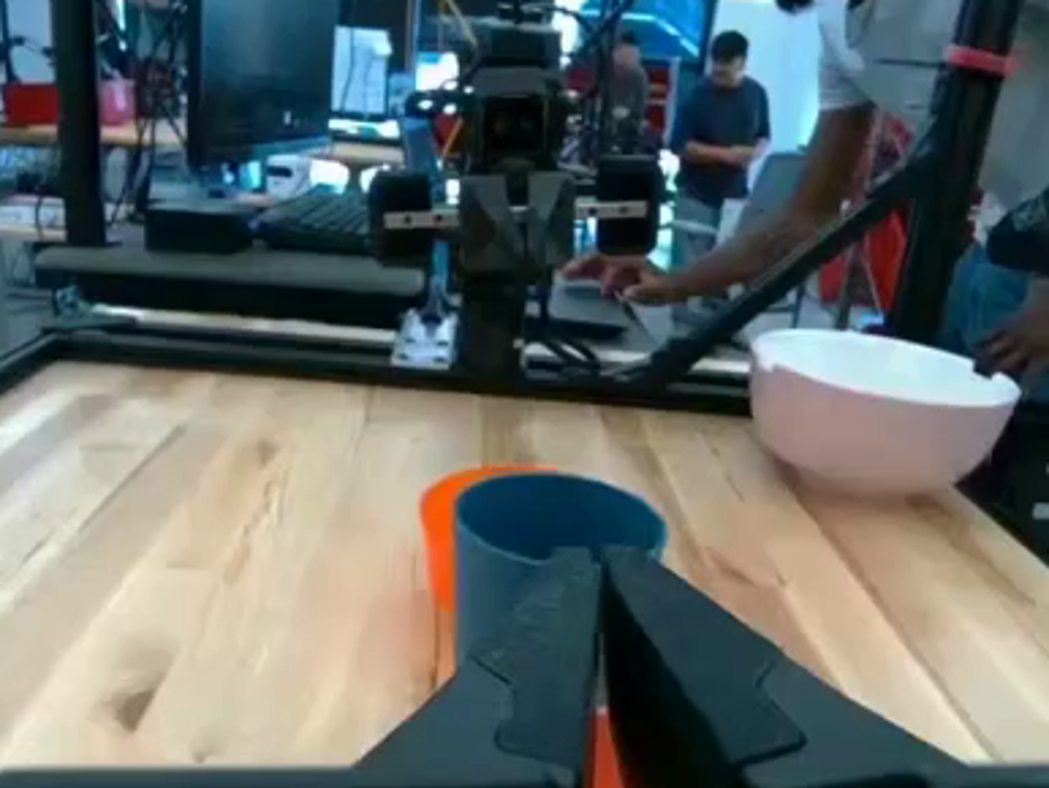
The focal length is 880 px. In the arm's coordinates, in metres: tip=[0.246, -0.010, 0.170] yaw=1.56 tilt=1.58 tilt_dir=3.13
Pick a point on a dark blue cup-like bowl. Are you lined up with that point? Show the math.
Dark blue cup-like bowl: pixel (528, 517)
Spot straight below the gripper: below the picture
Offset right in the picture ~ 0.001 m
Offset up in the picture ~ 0.230 m
Picture right, in the arm's axes = (cos(yaw), sin(yaw)) = (cos(1.56), sin(1.56)) = (0.011, 1.000)
Picture up, in the arm's axes = (-sin(yaw), cos(yaw)) = (-1.000, 0.011)
Move = offset right * picture right + offset up * picture up = 0.001 * (0.011, 1.000) + 0.230 * (-1.000, 0.011) = (-0.230, 0.004) m
Target = tip + move = (0.246, -0.010) + (-0.230, 0.004) = (0.016, -0.006) m
Distance to move = sqrt((-0.230)**2 + 0.004**2) = 0.230 m
Lined up (within 0.02 m)? 0.230 >= 0.02, so no
